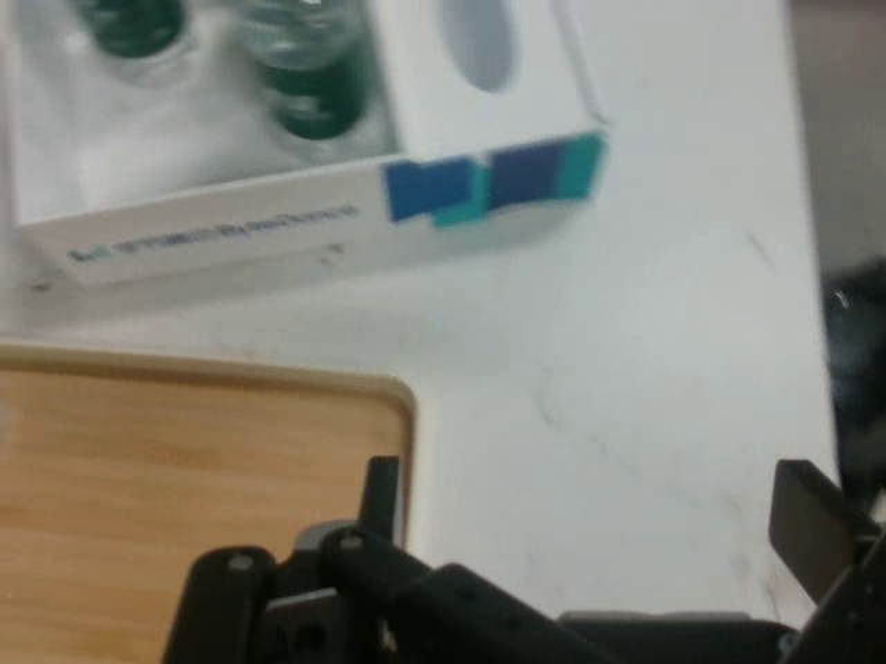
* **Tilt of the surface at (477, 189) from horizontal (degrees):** 88
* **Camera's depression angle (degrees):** 71
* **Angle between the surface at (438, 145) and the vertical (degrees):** 85
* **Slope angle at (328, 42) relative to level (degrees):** 81
